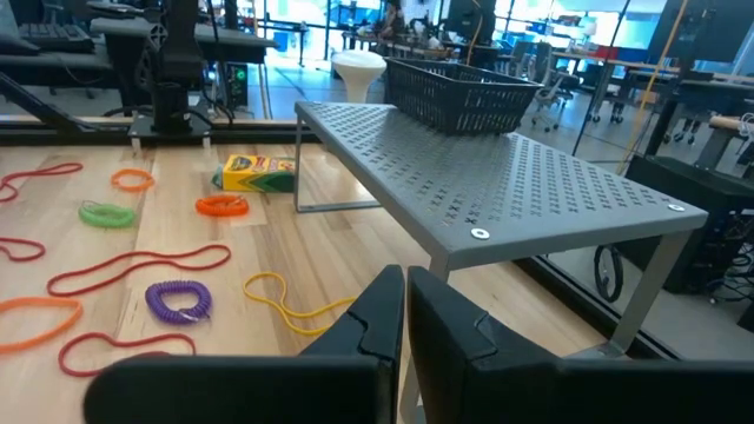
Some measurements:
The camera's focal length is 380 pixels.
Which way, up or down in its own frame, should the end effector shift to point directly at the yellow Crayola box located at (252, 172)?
down

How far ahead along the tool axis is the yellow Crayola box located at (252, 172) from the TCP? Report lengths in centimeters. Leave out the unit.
40.8

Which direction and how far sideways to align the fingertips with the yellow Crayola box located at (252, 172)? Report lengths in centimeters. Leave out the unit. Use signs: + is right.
-17.6

